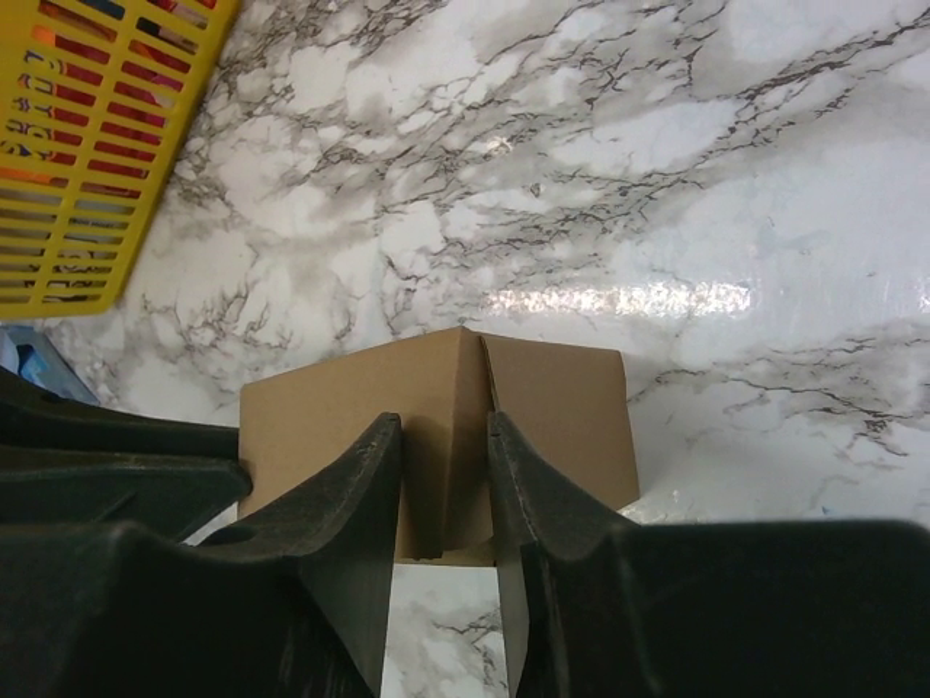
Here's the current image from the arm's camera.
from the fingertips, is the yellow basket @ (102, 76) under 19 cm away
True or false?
false

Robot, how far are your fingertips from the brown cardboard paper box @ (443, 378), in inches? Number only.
0.5

